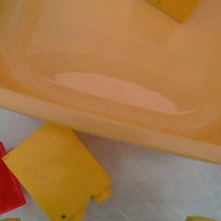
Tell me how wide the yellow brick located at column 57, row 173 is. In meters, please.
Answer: About 0.032 m.
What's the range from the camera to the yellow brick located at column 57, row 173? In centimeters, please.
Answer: I'd estimate 11.0 cm.
